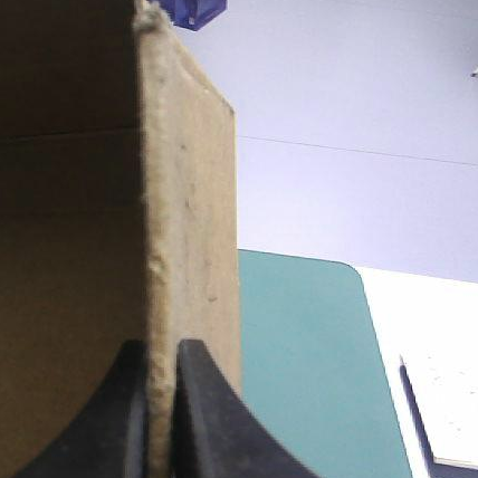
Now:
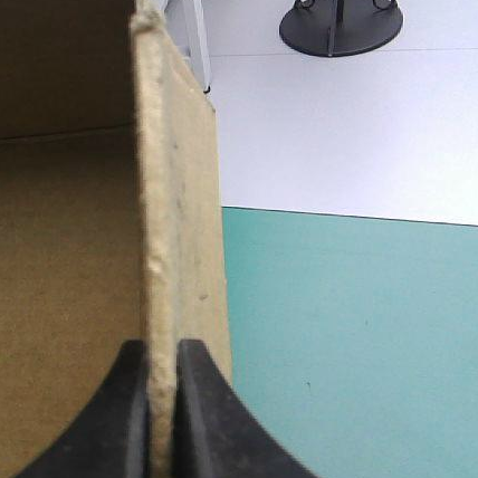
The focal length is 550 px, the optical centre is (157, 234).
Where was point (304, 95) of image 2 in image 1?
hidden
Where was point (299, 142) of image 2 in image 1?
hidden
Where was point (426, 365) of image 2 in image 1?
hidden
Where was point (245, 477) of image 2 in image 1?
on the gripper
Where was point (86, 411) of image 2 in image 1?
on the gripper
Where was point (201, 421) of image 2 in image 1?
on the gripper
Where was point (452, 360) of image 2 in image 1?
hidden
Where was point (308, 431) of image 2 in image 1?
hidden
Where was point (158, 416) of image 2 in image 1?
moved
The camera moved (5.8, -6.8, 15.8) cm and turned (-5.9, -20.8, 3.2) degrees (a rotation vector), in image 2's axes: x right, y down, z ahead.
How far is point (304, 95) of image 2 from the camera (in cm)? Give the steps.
Same point in image 1: hidden, so can't triangulate
Depth by eye: about 227.2 cm
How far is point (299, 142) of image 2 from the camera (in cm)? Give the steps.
Same point in image 1: hidden, so can't triangulate
Depth by eye: about 207.0 cm
